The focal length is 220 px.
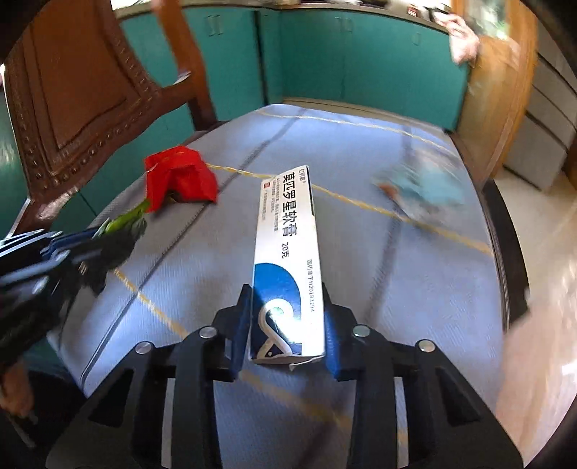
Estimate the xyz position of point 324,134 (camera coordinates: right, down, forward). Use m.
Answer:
(0.049, -0.126, 0.256)

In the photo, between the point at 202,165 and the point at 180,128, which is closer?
the point at 202,165

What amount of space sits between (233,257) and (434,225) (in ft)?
0.54

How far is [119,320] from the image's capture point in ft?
0.41

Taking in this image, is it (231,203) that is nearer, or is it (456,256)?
(456,256)

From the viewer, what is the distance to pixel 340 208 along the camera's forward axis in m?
0.18

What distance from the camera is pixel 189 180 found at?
18.5cm

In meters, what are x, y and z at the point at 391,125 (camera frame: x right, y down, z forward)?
(0.147, -0.152, 0.257)

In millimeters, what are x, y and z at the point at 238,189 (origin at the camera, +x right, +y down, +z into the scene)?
(-43, -42, 201)

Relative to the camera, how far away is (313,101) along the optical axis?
4.448 ft

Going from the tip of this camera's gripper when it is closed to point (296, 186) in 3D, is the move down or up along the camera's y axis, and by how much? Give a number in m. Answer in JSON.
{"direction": "up", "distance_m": 0.069}

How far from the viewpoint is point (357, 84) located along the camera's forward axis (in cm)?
114.9

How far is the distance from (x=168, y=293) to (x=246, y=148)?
0.601 ft

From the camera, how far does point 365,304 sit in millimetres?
126

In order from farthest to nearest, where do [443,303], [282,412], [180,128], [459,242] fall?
[180,128] > [459,242] > [443,303] > [282,412]

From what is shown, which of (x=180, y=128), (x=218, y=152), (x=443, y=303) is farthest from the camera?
(x=180, y=128)

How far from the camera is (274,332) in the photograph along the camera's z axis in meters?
0.10

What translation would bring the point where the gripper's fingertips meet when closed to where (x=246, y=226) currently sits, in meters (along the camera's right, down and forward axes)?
(-0.031, -0.043, 0.044)

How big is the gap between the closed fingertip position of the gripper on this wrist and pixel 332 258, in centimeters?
4.2

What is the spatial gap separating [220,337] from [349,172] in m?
0.19

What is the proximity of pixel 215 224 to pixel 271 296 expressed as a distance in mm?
93

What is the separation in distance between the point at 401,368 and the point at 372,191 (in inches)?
6.18

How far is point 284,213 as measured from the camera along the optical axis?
135 millimetres

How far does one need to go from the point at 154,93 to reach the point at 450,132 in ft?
5.59

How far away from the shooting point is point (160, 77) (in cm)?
46.3

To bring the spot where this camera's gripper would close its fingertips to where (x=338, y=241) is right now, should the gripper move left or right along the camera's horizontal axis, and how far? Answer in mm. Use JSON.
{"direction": "right", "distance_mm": 37}

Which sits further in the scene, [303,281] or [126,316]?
[126,316]
